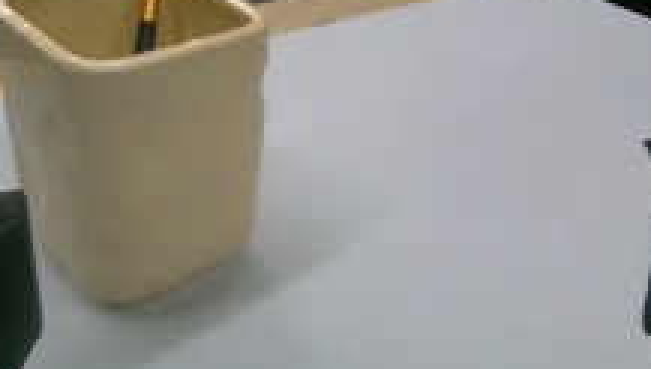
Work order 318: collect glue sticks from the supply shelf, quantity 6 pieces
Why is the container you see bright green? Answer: It isn't green; it's beige.
What is the depth value of point 493,154? Answer: Around 39 cm.
Estimate the distance from the camera to the cup near 136,151. Answer: Around 21 cm.
How far does the camera sit from point 580,79? Answer: Around 49 cm.
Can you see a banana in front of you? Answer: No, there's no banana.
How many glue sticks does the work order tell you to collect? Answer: The work order says to collect 6 pieces.
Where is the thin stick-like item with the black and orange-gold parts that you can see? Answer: It is inside the ceramic container.
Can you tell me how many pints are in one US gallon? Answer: 8 pints
